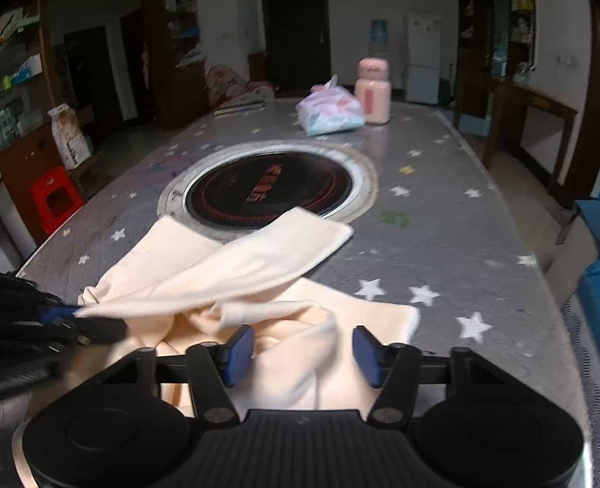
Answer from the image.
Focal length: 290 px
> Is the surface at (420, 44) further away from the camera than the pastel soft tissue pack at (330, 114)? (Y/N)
Y
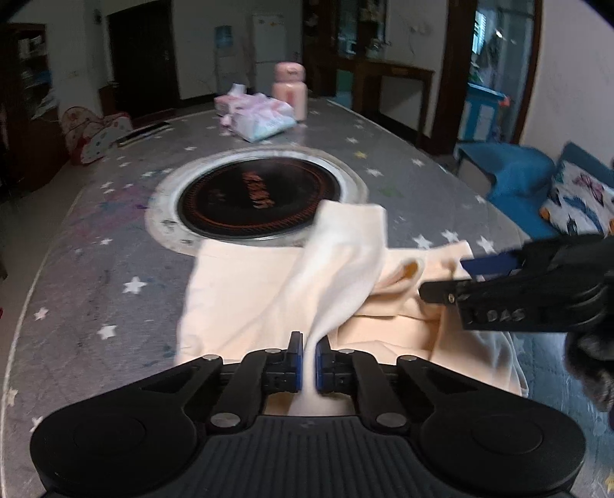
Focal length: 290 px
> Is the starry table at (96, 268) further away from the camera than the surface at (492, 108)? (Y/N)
N
